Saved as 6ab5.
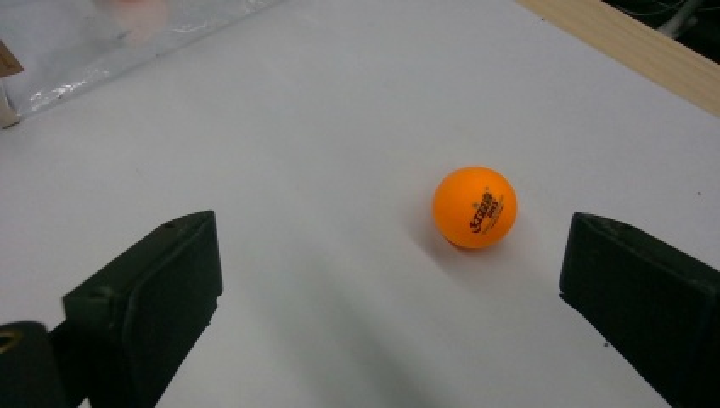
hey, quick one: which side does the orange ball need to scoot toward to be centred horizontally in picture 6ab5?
left
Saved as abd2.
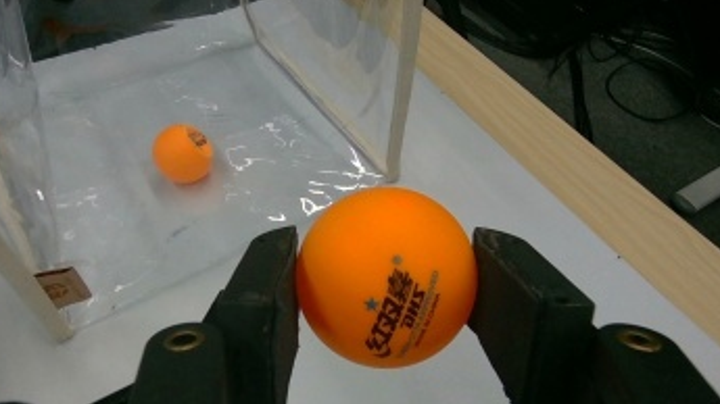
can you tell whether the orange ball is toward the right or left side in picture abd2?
left
